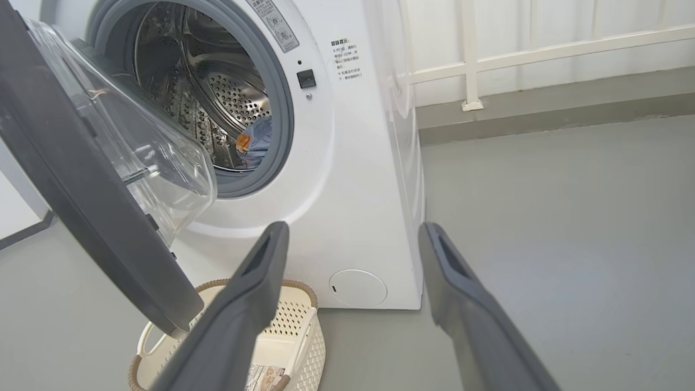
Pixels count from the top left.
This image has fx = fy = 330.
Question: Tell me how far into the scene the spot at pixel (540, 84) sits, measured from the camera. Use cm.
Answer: 108.0

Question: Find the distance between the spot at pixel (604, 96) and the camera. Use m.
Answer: 0.970

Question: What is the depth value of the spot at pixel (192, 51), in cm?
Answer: 71.2

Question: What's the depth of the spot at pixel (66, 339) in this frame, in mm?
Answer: 777

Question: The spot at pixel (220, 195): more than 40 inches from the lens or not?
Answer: No

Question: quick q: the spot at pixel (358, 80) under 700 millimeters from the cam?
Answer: Yes

